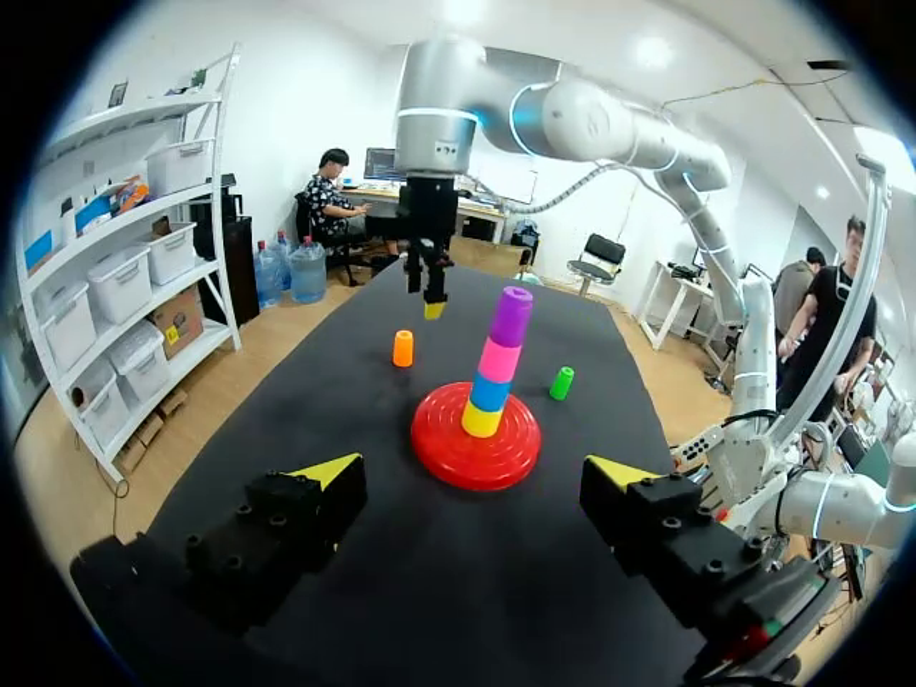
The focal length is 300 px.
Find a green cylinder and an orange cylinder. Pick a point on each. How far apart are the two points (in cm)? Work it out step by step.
Green cylinder: pixel (561, 381), depth ≈ 47.3 cm
Orange cylinder: pixel (404, 348), depth ≈ 47.5 cm
Offset in the image plane ≈ 25.9 cm
Depth offset = 47.5 - 47.3 = 0.2 cm
Straight-line distance = √(offset in the image plane² + depth offset²) = √(25.9² + 0.2²) = 25.9 cm
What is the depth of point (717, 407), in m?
1.655
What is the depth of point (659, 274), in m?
2.321
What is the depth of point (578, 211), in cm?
262.4
